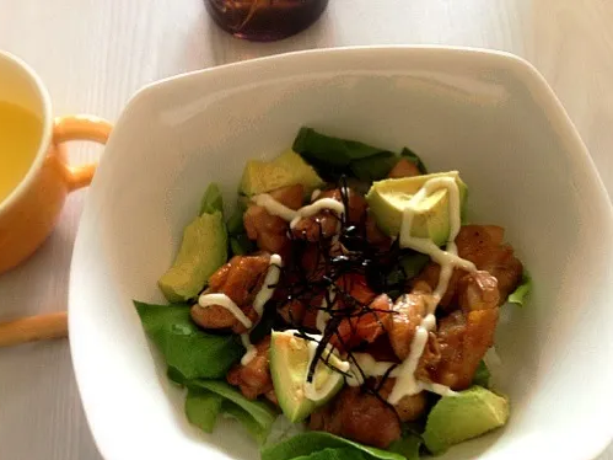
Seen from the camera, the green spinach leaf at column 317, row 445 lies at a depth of 45.8 cm.
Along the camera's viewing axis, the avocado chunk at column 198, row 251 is 51.0 cm out.
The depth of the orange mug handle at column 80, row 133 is 52.1 cm.
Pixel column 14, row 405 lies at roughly 51.5 cm from the camera.
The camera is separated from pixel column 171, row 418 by 47.0 cm.
